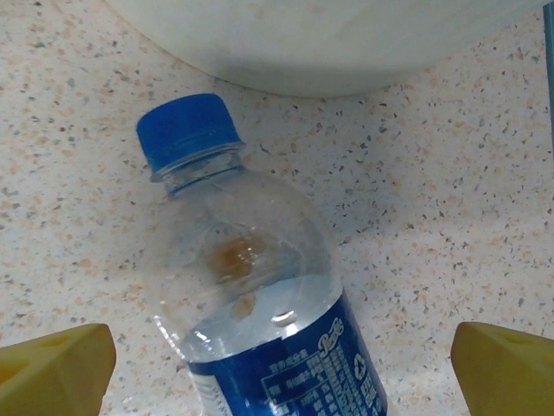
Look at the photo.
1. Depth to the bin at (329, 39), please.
Maybe 9.7 cm.
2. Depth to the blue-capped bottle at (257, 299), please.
Maybe 9.1 cm.
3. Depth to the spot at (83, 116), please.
Maybe 13.5 cm.
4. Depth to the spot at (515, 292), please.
Maybe 17.3 cm.
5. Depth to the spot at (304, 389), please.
Maybe 9.0 cm.
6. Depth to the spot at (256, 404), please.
Maybe 8.9 cm.
